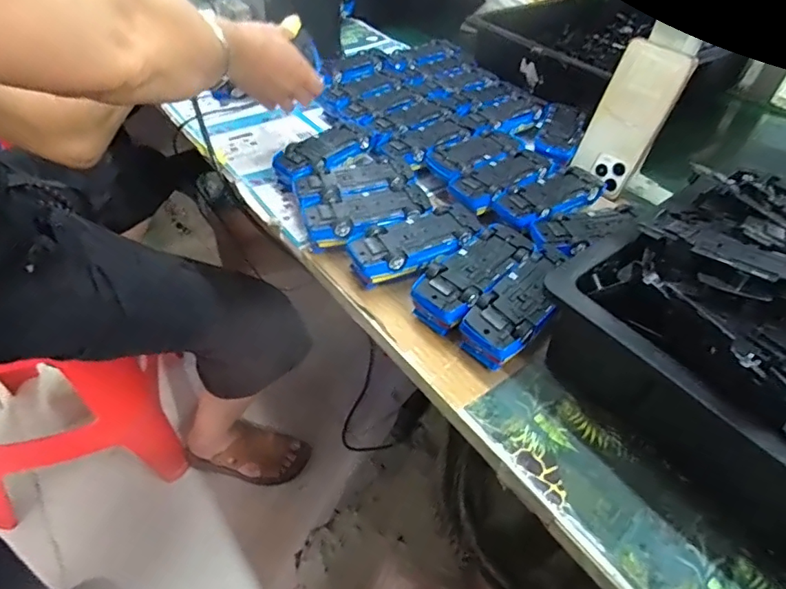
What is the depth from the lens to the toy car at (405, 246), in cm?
48.7
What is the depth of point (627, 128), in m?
0.572
